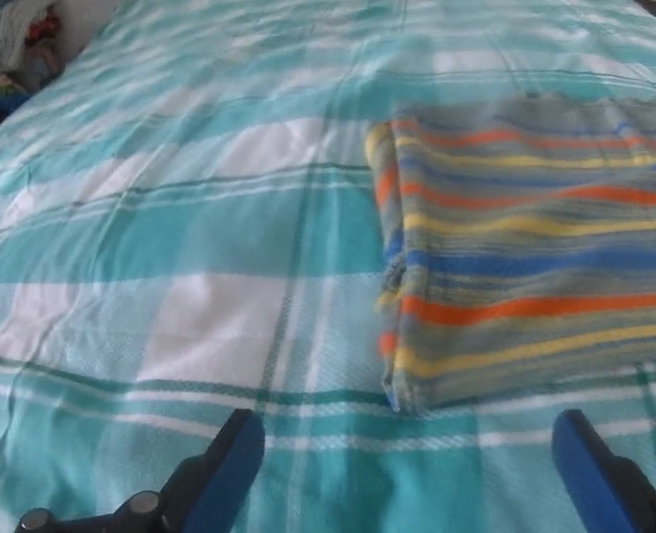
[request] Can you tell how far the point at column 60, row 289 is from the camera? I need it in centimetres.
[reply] The point at column 60, row 289 sits about 27 centimetres away.
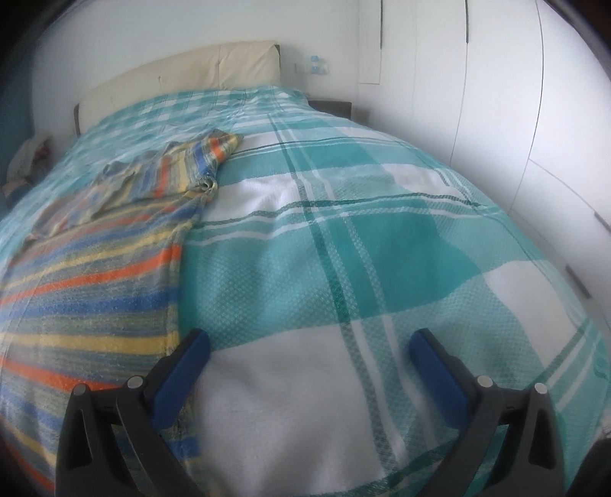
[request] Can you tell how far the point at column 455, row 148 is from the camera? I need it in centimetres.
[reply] The point at column 455, row 148 sits about 81 centimetres away.
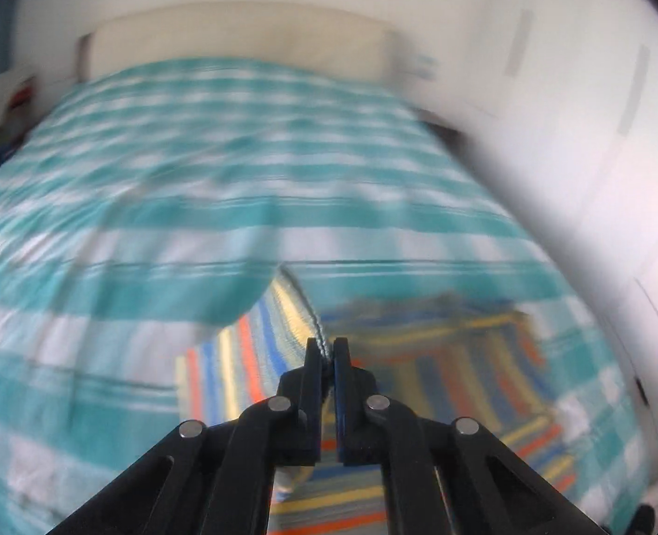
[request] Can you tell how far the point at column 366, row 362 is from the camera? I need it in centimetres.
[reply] The point at column 366, row 362 sits about 29 centimetres away.
